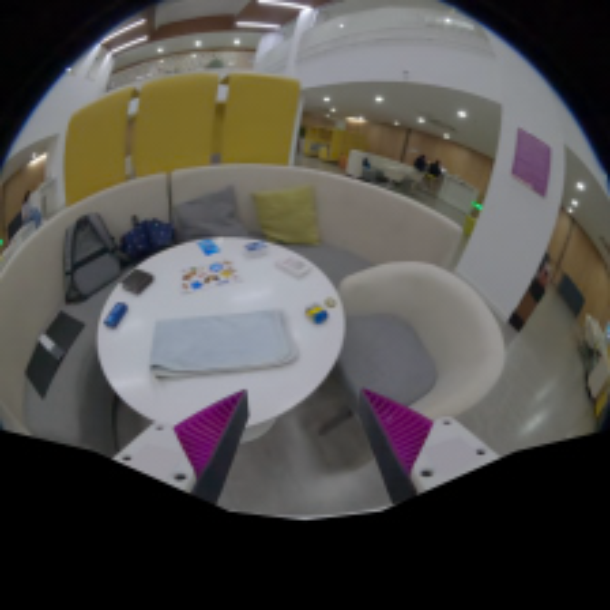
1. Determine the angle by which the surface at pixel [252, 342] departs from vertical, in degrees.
89
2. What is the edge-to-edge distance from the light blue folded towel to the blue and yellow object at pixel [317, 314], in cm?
7.2
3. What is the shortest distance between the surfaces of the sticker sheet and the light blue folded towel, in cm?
13.4
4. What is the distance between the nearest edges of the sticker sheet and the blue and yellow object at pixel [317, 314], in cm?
26.3
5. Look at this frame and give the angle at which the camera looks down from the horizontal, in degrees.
42
